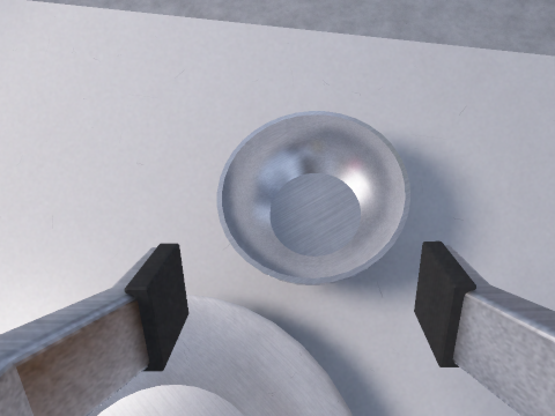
500 millimetres — is the point at 360,125 closer than that to the camera?
=> yep
Range to the bowl at 313,198? Reply in plain English.
=> I'd estimate 252 millimetres.
Pick the nearer of the point at 389,231 and the point at 21,29. Reply in plain English.
=> The point at 389,231, by the look of it.
For my depth test, please say which of the point at 217,71 and the point at 350,156 is the farther object. Reply in plain English.
=> The point at 217,71 is the more distant one.
Depth check: which is nearer the camera, the point at 532,274 or the point at 95,216? Reply in plain English.
=> That's the point at 532,274.
If I drew a straight line from the point at 532,274 to the bowl at 313,198, how long would it be? Reply in plain English.
=> It comes to 144 millimetres.
